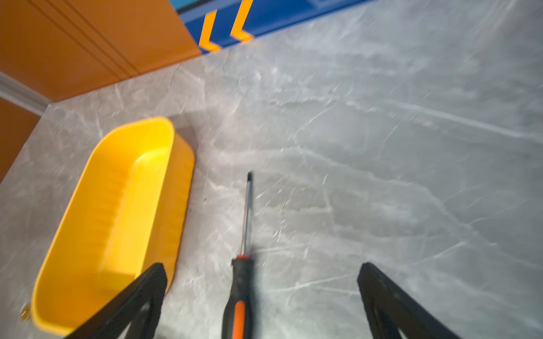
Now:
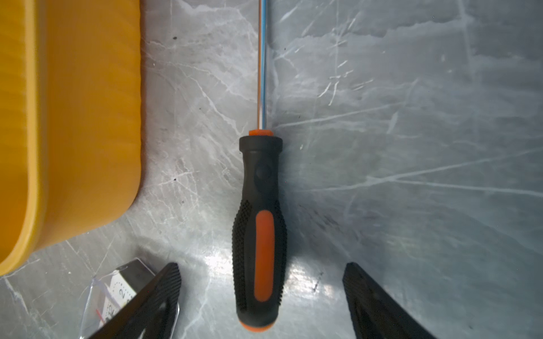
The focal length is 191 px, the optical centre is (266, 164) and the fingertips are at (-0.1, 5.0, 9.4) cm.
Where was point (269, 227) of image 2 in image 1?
[242, 312]
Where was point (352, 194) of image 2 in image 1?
[289, 293]
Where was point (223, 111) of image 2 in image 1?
[225, 240]
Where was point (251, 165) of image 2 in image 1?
[236, 275]
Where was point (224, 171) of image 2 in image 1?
[222, 277]
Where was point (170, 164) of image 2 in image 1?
[191, 271]
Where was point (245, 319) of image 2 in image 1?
out of view
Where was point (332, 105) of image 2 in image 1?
[278, 242]
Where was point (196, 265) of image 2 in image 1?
out of view
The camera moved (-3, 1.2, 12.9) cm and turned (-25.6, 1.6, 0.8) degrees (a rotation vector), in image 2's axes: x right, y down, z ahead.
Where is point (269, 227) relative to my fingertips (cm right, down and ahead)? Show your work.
Match in image 1: (242, 312)
Lens distortion: small, but non-square pixels can throw off triangulation
Depth by eye ≈ 9.8 cm
Right of the camera ≈ 0.2 cm
Down from the camera ≈ 3.0 cm
Offset = (right, down, depth) - fingertips = (0.2, 3.0, 9.8) - (-0.1, 5.0, 9.4) = (0.3, -2.0, 0.4) cm
Between the fingers? maybe
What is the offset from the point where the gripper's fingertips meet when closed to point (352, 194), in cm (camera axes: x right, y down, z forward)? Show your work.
Match in image 1: (289, 293)
Lens distortion: small
With the camera's turn undone = (289, 293) rotated by (25.6, -1.6, -0.8) degrees = (281, 192)
Parallax in x = 281 - 352 = -71 px
Pixels from centre = 281 - 266 = 15 px
Depth = (focal length · move right - pixels from centre · move ahead) / parallax = (191 · (-3) - 15 · 12.9) / (-71) = (-573 - 193.5) / (-71) = -766.5 / (-71) = 10.8 cm
Right of the camera = (x - centre x) · depth / focal length = (352 - 266) · 10.8 / 191 = 4.9 cm
Down from the camera = (y - centre y) · depth / focal length = (194 - 164) · 10.8 / 191 = 1.7 cm
Offset = (right, down, depth) - fingertips = (4.9, 1.7, 10.8) - (-0.1, 5.0, 9.4) = (5.0, -3.3, 1.4) cm
Between the fingers? no
